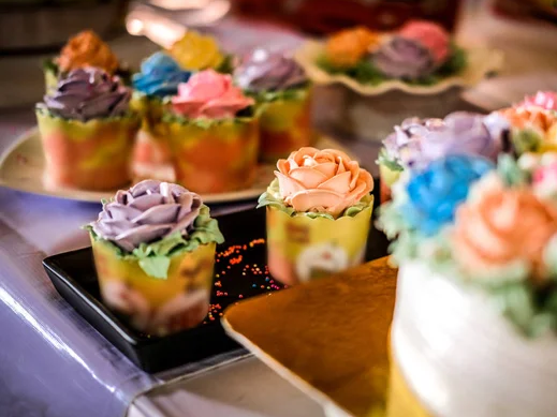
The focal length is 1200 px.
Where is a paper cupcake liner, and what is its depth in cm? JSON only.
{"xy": [157, 293], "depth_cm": 63.9}
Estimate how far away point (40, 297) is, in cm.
68.1
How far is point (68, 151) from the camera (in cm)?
80.3
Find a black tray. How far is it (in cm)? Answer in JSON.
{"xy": [223, 293], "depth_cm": 70.3}
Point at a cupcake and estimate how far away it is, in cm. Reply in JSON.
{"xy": [156, 256], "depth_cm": 62.8}
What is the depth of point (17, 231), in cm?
75.8
